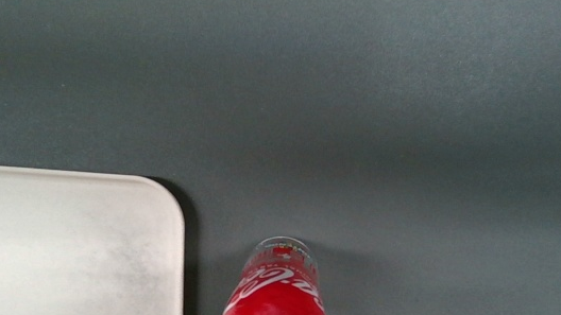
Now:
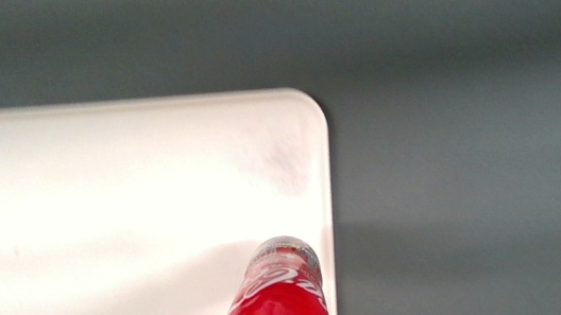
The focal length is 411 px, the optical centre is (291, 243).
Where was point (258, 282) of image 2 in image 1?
moved
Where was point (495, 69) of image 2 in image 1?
[398, 180]
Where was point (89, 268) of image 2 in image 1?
out of view
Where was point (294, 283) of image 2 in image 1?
moved
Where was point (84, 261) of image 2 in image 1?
out of view
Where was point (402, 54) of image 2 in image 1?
[285, 148]
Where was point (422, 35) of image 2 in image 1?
[311, 129]
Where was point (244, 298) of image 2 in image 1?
moved
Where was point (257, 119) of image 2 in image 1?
[101, 203]
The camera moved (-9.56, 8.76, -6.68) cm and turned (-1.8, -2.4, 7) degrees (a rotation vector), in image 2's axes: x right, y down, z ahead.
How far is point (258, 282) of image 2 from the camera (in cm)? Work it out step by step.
Match in image 1: it moved, so can't triangulate
Depth by eye ≈ 18.7 cm
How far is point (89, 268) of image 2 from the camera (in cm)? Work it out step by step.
Match in image 1: out of view, so can't triangulate
Depth by eye ≈ 39.4 cm
